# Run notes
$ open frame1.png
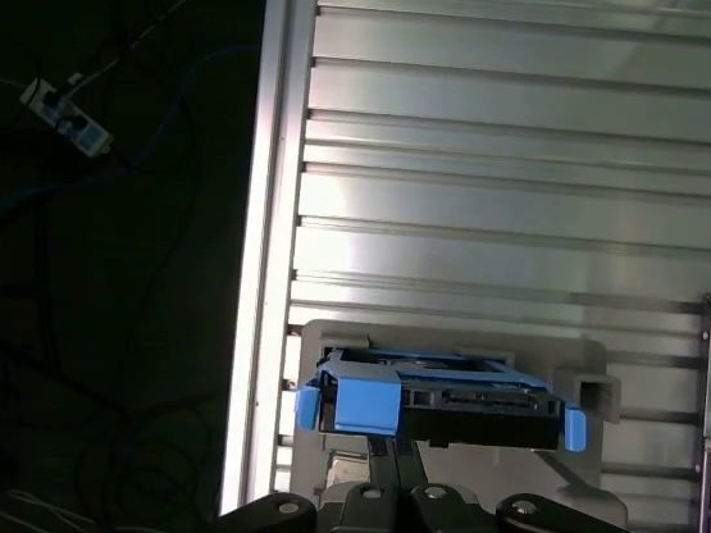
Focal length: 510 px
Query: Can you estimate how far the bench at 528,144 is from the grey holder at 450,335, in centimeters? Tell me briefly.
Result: Best guess: 15.1 centimetres.
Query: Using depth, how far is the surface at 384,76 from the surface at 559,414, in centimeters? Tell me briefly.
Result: My estimate is 26.8 centimetres.
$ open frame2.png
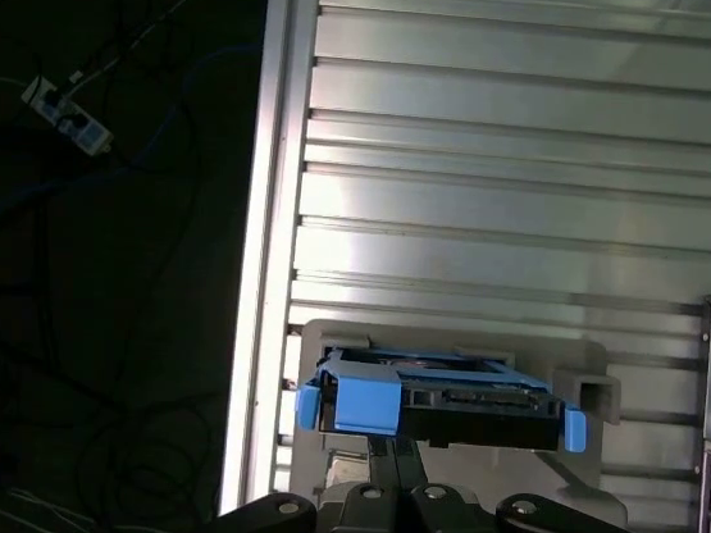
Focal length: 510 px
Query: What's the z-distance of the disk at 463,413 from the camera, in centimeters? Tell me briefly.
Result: Around 21.0 centimetres.
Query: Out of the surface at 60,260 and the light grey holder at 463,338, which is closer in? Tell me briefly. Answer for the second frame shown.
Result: That's the light grey holder at 463,338.
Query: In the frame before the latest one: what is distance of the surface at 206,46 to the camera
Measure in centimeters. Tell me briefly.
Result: The surface at 206,46 sits about 121.8 centimetres away.
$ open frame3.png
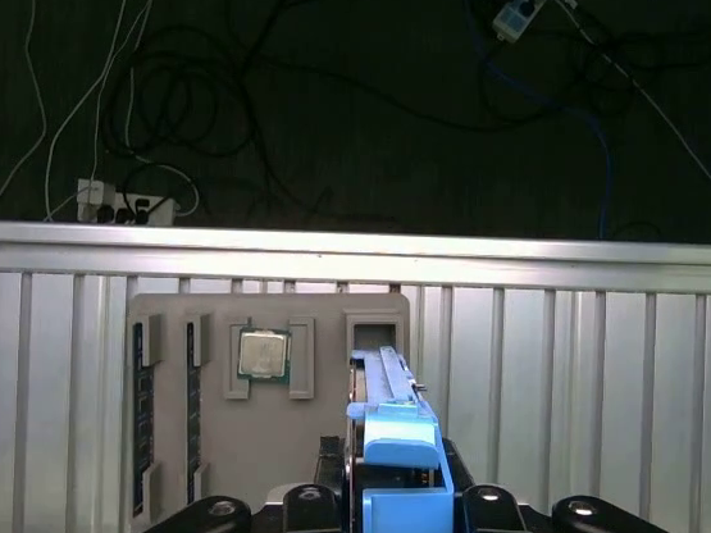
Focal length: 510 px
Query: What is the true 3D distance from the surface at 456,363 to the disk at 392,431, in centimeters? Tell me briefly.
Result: Around 26.1 centimetres, point to point.
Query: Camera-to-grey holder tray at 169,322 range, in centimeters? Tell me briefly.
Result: About 37.3 centimetres from the camera.
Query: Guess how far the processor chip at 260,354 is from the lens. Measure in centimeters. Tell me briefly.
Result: Estimated at 36.5 centimetres.
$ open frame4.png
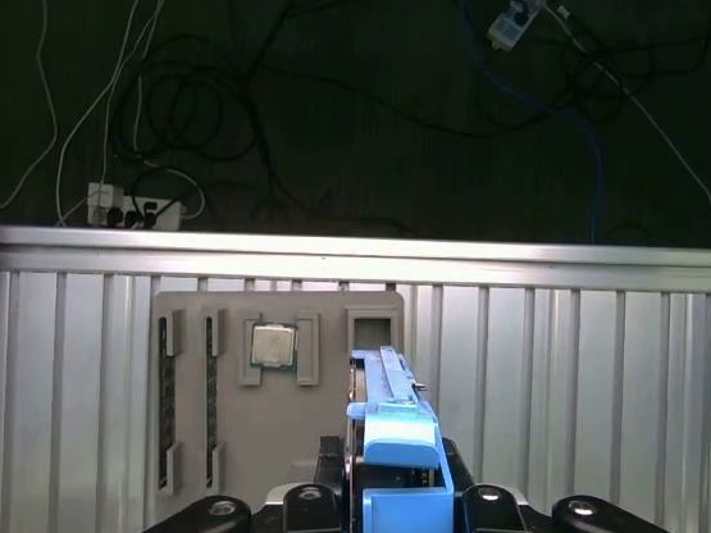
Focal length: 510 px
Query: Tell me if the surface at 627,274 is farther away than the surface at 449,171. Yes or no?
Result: No.
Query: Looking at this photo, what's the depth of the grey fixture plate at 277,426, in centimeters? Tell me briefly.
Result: Maybe 41.7 centimetres.
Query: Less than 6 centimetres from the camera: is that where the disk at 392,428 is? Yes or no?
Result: No.
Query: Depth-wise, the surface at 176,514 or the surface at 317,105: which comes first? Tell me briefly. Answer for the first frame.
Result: That would be the surface at 317,105.
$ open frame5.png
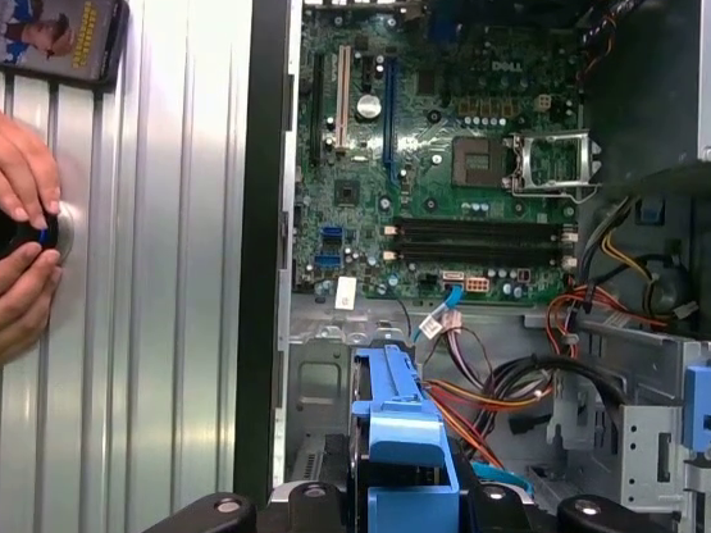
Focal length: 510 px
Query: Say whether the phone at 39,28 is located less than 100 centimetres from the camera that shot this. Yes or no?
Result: Yes.
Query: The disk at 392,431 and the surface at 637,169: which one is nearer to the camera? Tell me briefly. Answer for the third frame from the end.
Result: The disk at 392,431, by the look of it.
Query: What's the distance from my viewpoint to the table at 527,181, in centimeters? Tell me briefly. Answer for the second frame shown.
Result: Approximately 36.8 centimetres.
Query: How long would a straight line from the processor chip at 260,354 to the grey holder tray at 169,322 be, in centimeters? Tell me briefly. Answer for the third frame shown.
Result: Approximately 7.3 centimetres.
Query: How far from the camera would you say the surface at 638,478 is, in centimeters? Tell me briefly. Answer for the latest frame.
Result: The surface at 638,478 sits about 28.6 centimetres away.
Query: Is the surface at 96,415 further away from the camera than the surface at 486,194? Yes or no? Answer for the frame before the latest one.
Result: No.
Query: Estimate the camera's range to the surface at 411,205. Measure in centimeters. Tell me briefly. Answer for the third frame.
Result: Estimated at 121.0 centimetres.
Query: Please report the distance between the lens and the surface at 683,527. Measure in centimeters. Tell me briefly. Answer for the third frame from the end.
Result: It's 38.7 centimetres away.
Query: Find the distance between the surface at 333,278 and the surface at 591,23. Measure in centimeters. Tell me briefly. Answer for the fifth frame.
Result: I get 30.4 centimetres.
